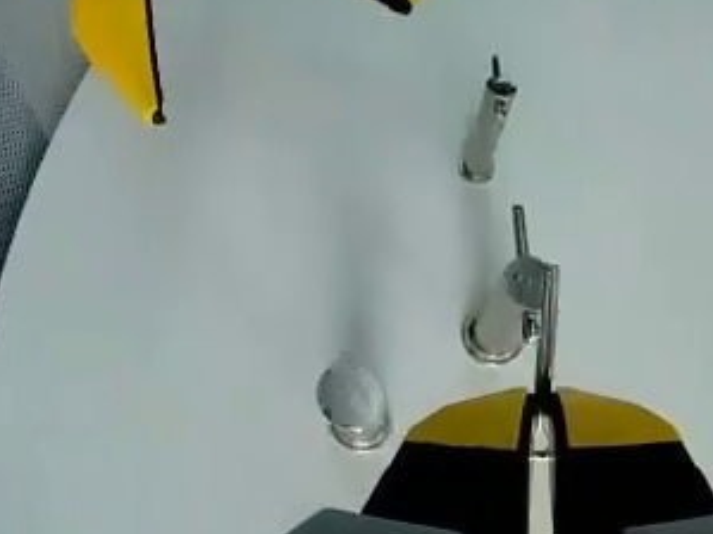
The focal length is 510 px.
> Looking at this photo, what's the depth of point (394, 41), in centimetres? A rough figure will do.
approximately 29 centimetres
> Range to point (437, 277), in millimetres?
approximately 228 millimetres
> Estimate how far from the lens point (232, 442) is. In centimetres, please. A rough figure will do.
approximately 20 centimetres
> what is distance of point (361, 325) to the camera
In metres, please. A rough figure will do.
approximately 0.22 metres
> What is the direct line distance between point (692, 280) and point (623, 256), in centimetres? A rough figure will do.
approximately 4 centimetres
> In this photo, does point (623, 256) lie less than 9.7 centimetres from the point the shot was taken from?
no
